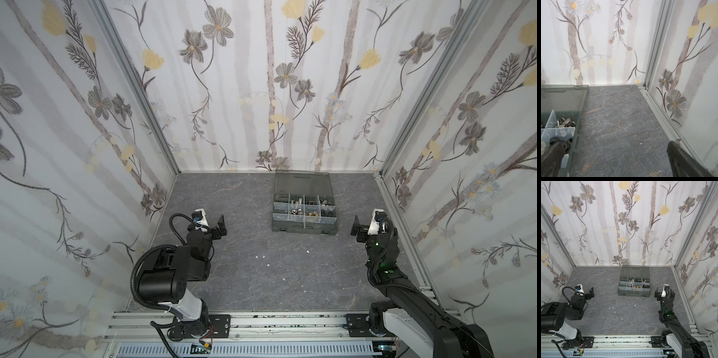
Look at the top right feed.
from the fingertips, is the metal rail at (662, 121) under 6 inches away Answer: no
